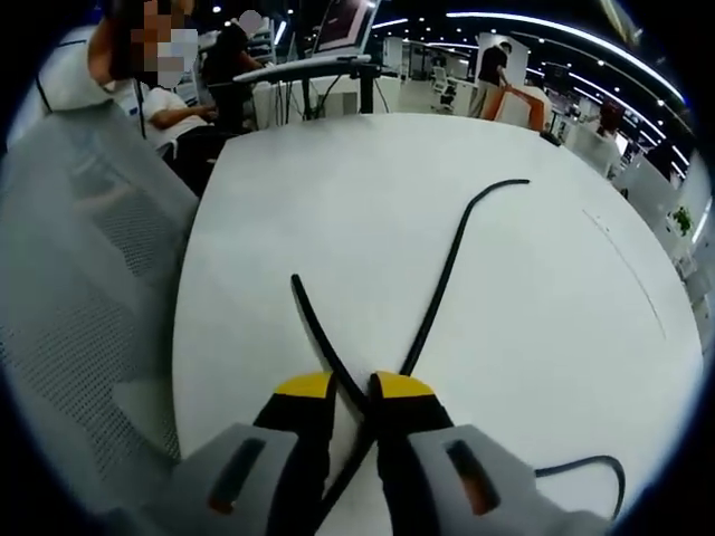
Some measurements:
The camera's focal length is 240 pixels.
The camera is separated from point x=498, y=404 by 10.5 cm.
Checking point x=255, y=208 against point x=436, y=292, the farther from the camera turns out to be point x=255, y=208.
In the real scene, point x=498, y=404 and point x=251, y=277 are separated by 19.4 cm, point to point.
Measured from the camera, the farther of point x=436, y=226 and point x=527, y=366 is point x=436, y=226.
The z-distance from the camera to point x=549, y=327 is 13.4 cm.
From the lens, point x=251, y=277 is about 16.9 cm away.
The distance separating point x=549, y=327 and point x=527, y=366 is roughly 4.3 cm.
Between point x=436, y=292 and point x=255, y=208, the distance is 19.6 cm.
